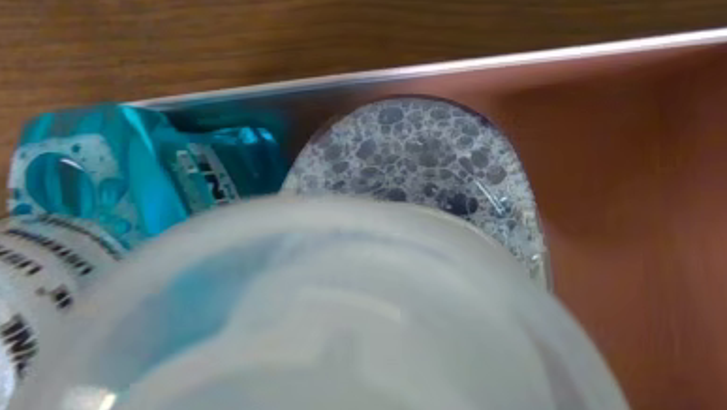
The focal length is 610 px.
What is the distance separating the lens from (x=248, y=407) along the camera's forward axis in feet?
0.208

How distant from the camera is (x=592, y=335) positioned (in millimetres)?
247

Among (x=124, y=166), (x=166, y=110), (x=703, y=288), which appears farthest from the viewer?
(x=703, y=288)

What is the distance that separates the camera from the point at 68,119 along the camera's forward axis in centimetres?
12.9

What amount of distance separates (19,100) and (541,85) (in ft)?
0.718

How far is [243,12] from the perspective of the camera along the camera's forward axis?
25.5 centimetres

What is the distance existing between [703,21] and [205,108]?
0.196 metres

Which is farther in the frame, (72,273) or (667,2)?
(667,2)

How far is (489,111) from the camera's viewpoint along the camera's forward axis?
24.6cm

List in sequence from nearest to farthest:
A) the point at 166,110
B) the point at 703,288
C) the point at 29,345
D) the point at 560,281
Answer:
the point at 29,345, the point at 166,110, the point at 703,288, the point at 560,281

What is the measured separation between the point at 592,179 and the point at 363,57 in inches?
4.17

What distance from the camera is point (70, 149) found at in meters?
0.123

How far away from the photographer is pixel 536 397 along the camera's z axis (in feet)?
0.225

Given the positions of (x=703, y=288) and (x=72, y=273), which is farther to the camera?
(x=703, y=288)

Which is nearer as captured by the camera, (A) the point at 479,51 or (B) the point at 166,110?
(B) the point at 166,110

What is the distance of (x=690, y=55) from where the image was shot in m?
0.175

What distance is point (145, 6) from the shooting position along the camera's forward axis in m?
0.259

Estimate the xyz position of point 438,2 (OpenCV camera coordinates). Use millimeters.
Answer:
(31, -82, 246)

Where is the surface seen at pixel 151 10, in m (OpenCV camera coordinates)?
(-0.088, -0.081, 0.259)

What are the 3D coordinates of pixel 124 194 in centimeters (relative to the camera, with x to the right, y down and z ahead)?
(-4.7, -0.2, 12.5)

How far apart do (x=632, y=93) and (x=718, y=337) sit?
99mm

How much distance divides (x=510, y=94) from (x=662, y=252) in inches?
3.53

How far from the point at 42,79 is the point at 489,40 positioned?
18.8 centimetres
